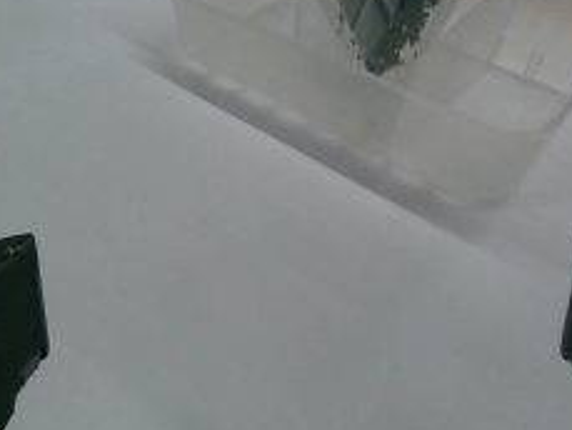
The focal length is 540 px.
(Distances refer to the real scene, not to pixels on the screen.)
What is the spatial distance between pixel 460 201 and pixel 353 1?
12.9cm

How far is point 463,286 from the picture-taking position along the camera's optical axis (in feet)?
0.784

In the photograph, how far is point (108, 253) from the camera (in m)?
0.243

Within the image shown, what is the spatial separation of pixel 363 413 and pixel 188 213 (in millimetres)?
121

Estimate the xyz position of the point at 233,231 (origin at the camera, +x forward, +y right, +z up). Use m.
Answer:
(0.254, -0.025, -0.008)

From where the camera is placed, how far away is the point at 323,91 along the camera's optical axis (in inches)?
10.89

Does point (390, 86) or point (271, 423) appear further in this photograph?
point (390, 86)

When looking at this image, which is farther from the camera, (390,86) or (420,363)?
(390,86)

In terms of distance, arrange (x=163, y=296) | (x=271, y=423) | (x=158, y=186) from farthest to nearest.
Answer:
(x=158, y=186) → (x=163, y=296) → (x=271, y=423)

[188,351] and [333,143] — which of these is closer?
[188,351]

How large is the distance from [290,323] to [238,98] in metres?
0.152

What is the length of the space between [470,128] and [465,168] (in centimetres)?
2.6

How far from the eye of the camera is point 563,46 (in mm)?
325

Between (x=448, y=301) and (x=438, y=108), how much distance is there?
8.2 cm

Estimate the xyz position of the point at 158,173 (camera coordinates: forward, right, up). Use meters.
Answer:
(0.277, -0.066, 0.021)

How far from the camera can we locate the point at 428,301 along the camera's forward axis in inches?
9.18

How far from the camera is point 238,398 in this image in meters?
0.201

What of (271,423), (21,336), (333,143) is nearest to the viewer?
(21,336)

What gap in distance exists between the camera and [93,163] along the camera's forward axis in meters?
0.280

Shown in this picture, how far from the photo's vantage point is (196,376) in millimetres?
206

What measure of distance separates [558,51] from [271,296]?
23.2 centimetres

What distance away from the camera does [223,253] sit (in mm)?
245

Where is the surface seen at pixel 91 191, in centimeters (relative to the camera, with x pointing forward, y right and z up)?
(26.8, -9.8, 1.2)
